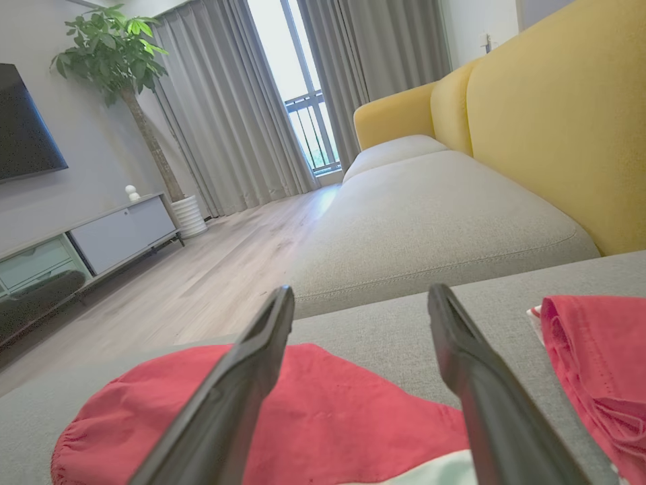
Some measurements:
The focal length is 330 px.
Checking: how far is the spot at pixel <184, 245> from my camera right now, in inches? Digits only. 120.9
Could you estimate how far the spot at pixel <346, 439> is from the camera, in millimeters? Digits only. 184
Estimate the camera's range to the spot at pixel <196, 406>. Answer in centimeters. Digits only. 6.7
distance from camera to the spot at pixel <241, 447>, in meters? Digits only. 0.065
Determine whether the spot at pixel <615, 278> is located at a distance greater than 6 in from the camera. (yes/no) Yes.
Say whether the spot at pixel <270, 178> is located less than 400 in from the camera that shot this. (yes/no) Yes.
